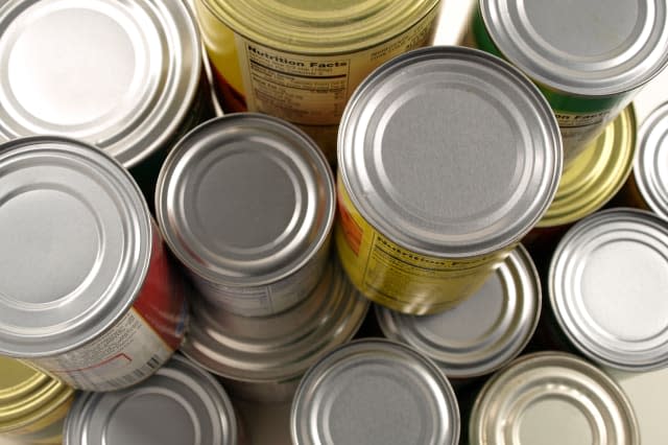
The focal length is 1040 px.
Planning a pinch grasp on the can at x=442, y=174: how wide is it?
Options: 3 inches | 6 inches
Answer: 3 inches
